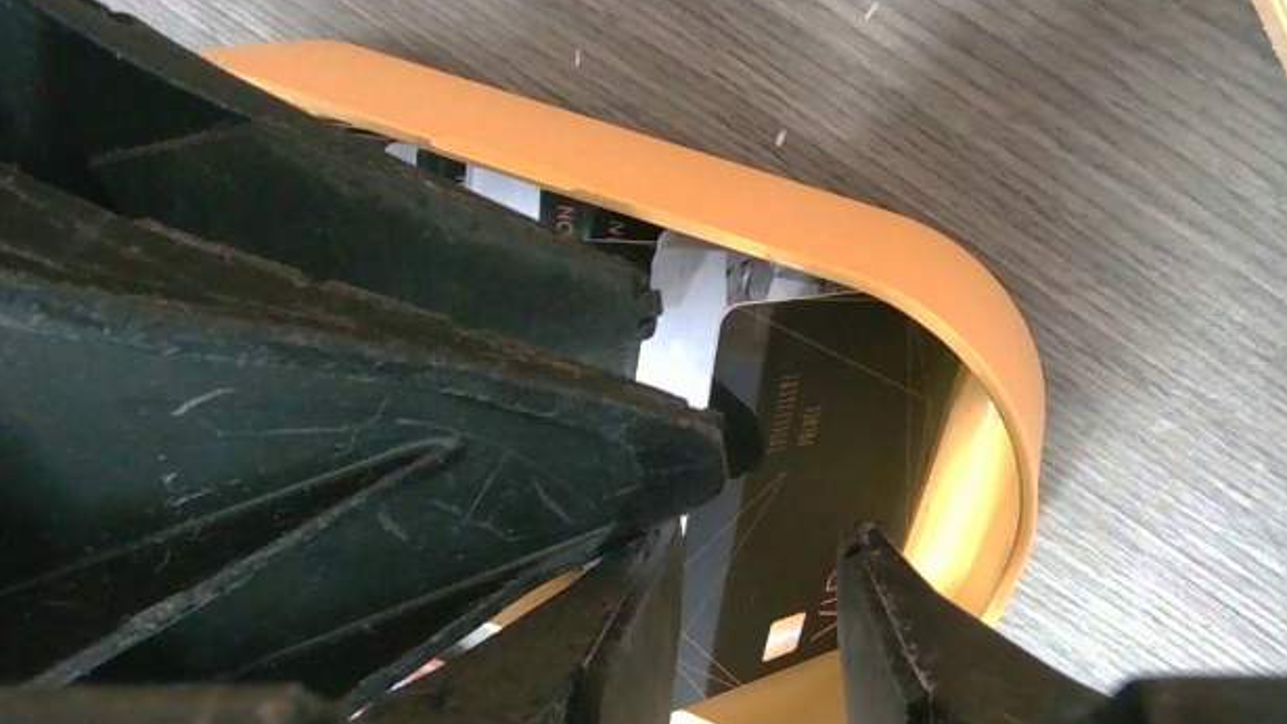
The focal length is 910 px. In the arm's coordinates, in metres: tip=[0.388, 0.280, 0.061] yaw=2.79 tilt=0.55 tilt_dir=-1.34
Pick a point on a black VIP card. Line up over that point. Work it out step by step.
Black VIP card: at (840, 371)
Going straight down, the gripper lands at: (784, 494)
Error right in the image ≈ 0.007 m
Error up in the image ≈ 0.021 m
Image right, in the arm's axes = (cos(yaw), sin(yaw)) = (cos(2.79), sin(2.79)) = (-0.939, 0.344)
Image up, in the arm's axes = (-sin(yaw), cos(yaw)) = (-0.344, -0.939)
Move = error right · image right + error up · image up = 0.007 · (-0.939, 0.344) + 0.021 · (-0.344, -0.939) = (-0.014, -0.017) m
Goal = tip + move = (0.388, 0.280) + (-0.014, -0.017) = (0.374, 0.263) m
Distance to move = √((-0.014)² + (-0.017)²) = 0.022 m
Already lined up (within 0.02 m)? 0.022 ≥ 0.02, so no
